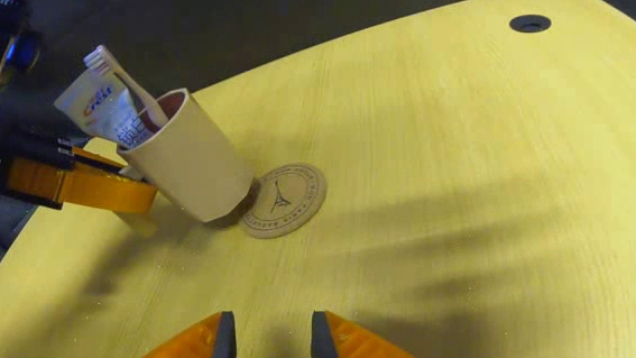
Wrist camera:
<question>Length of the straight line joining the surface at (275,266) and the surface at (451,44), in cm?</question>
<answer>about 34.3 cm</answer>
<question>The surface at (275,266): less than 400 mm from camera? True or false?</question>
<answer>true</answer>
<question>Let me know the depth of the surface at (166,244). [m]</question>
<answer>about 0.346 m</answer>
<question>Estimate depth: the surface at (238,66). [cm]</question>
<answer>about 56.7 cm</answer>
